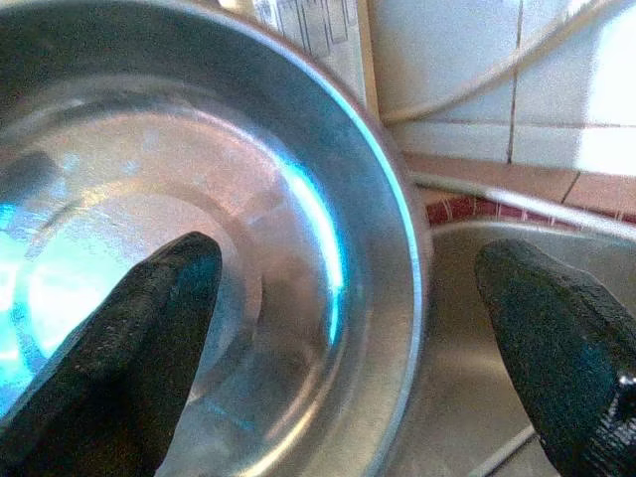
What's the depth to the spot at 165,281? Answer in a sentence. The spot at 165,281 sits about 7.2 centimetres away.
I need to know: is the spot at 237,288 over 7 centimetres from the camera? yes
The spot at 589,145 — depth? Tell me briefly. Estimated at 32.1 centimetres.
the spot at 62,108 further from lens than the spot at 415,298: yes
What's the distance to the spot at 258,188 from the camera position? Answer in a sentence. That's 12.9 centimetres.
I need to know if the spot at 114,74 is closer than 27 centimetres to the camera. yes
